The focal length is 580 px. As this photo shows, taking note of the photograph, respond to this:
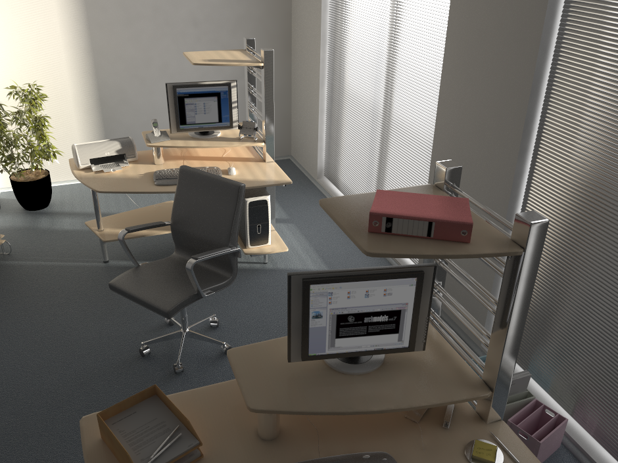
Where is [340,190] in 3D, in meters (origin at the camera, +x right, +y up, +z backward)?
(0.30, 0.40, -5.56)

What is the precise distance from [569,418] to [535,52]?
1.90 meters

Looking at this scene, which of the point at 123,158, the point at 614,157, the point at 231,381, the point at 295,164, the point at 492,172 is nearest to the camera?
the point at 231,381

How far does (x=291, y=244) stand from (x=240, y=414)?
2.71 metres

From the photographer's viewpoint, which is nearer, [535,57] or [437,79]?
[535,57]

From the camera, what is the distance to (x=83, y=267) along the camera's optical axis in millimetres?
4446

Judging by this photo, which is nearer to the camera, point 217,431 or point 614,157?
point 217,431

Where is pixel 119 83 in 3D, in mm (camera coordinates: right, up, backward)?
(-1816, 1423, -5602)

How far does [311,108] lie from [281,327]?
8.84ft

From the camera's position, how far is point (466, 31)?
10.8ft

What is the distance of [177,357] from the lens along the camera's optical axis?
355 centimetres

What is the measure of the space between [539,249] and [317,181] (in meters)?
4.19

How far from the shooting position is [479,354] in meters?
3.60

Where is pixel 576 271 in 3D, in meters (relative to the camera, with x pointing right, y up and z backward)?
(1.32, -0.20, -2.86)

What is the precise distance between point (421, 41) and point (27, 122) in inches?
135

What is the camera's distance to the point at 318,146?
227 inches

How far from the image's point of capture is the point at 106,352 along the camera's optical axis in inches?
141

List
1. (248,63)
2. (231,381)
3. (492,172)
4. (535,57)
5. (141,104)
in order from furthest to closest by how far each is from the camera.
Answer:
(141,104)
(248,63)
(492,172)
(535,57)
(231,381)

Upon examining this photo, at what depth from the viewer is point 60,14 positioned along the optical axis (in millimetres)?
5177

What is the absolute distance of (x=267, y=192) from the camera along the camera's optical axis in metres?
4.37

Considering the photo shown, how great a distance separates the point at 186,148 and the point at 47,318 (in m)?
1.66

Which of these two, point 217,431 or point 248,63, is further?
point 248,63

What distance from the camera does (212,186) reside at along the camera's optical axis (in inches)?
133
